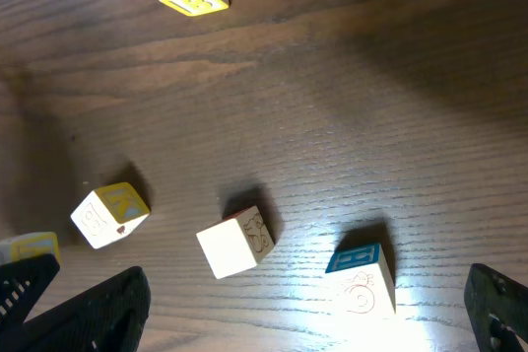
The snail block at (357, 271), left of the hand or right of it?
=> right
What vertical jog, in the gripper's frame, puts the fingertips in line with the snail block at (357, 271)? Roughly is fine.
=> 4 centimeters down
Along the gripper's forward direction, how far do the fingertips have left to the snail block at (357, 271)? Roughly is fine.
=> 6 centimeters
